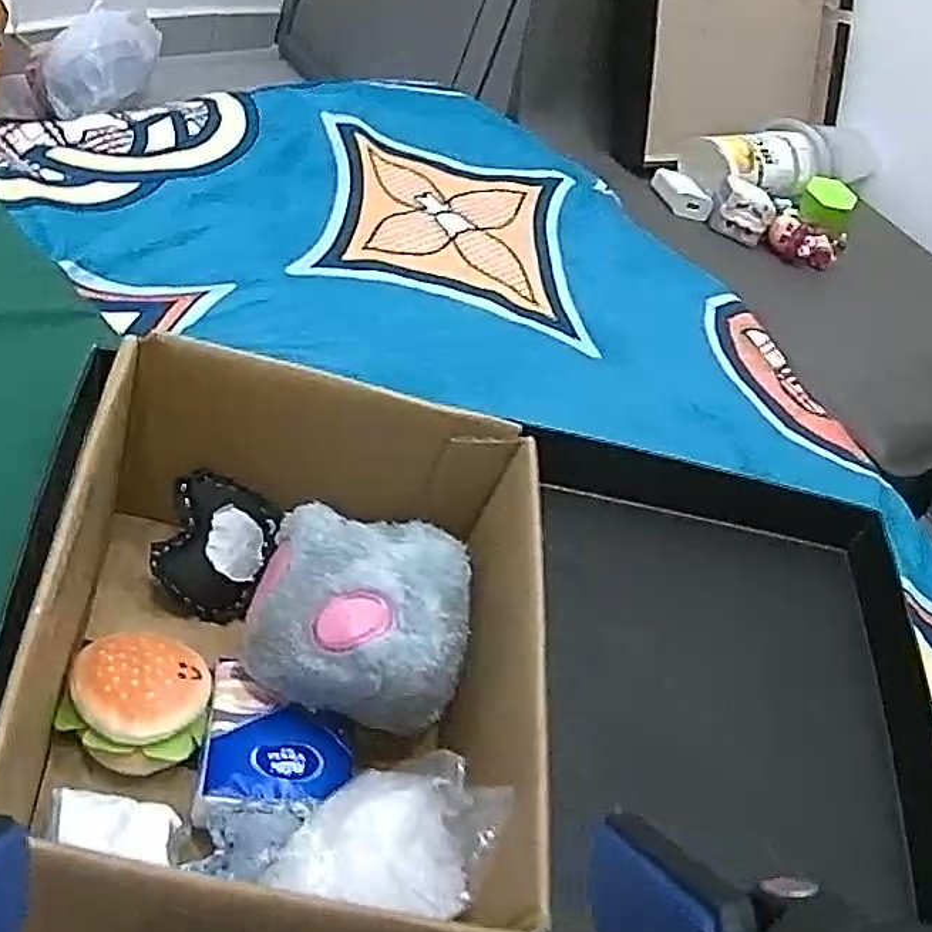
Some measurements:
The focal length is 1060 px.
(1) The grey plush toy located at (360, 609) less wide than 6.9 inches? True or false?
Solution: True.
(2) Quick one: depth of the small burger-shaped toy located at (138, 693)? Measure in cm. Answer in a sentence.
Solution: The camera sees the small burger-shaped toy located at (138, 693) at a depth of 34.5 centimeters.
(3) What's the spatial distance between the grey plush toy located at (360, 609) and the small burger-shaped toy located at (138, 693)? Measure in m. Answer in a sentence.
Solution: The small burger-shaped toy located at (138, 693) lies at a distance from the grey plush toy located at (360, 609) of about 0.078 meters.
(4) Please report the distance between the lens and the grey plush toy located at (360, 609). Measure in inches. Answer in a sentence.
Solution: The distance from the camera to the grey plush toy located at (360, 609) is 13.1 inches.
